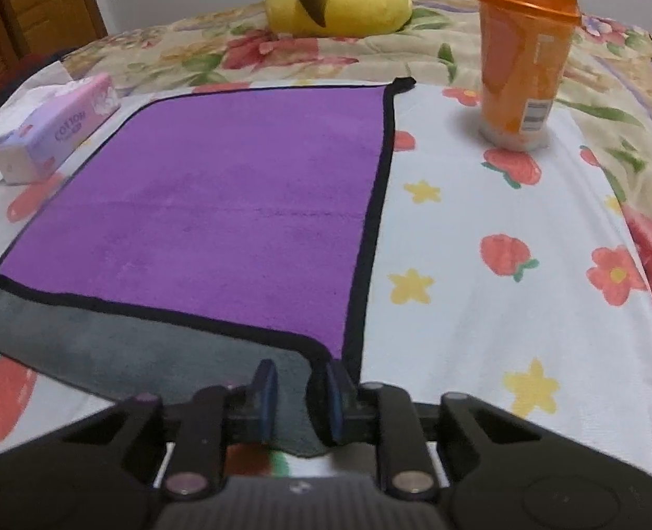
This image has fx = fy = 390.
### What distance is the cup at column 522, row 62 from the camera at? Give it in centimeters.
Roughly 21.4 cm.

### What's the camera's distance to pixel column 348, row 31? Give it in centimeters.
Roughly 50.1 cm.

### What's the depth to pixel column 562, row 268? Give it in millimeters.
Roughly 194 mm.

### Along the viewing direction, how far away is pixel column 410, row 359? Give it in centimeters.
Roughly 16.9 cm.

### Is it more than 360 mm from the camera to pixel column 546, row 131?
No.

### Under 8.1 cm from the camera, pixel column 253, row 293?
No.

